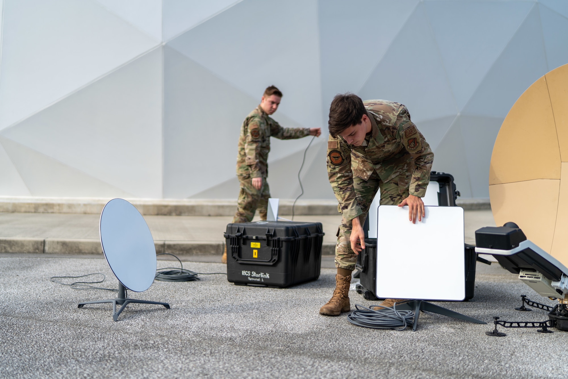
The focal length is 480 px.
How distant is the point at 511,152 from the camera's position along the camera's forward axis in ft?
15.2

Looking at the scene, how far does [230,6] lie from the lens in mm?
10328

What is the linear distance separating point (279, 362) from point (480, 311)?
2.14m

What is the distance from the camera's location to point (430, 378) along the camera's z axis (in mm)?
2467

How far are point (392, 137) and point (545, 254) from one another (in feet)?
4.31

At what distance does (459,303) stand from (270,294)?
1.73 metres

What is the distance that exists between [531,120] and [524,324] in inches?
77.3

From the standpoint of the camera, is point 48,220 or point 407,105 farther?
point 407,105

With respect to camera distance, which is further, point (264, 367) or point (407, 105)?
point (407, 105)

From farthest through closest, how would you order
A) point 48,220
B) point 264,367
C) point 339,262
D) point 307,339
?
point 48,220 > point 339,262 > point 307,339 > point 264,367

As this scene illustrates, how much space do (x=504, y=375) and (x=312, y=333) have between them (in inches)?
47.7

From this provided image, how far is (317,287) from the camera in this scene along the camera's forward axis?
4906 mm

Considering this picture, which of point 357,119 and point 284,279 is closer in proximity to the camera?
point 357,119

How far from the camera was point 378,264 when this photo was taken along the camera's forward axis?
3.48m

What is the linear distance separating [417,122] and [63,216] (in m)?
7.86

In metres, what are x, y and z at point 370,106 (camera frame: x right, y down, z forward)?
(0.67, -0.64, 3.68)

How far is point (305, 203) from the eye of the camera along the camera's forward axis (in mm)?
10461

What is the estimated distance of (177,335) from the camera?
3125mm

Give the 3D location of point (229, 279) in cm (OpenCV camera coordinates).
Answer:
(-57, 93, 492)

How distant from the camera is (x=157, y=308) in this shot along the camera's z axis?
151 inches

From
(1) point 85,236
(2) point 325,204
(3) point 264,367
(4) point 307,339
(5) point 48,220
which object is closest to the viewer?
(3) point 264,367

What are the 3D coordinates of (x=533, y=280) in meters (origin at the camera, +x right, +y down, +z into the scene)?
(1.67, 0.61, 3.18)

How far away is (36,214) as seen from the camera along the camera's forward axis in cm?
938
